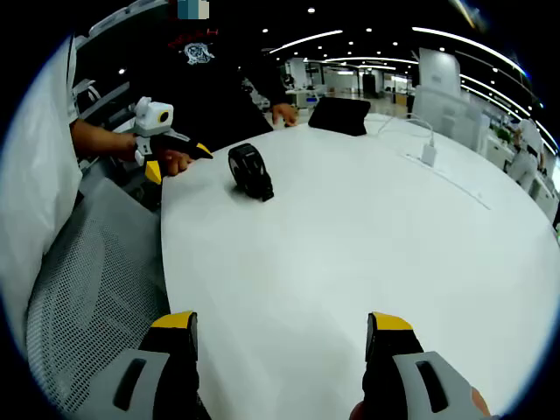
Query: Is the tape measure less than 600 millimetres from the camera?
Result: Yes.
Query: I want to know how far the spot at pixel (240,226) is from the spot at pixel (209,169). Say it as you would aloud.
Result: Three hundred nine millimetres.
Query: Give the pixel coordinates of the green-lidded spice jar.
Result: Green-lidded spice jar not found.
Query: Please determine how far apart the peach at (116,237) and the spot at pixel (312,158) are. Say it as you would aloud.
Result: Not in the image.
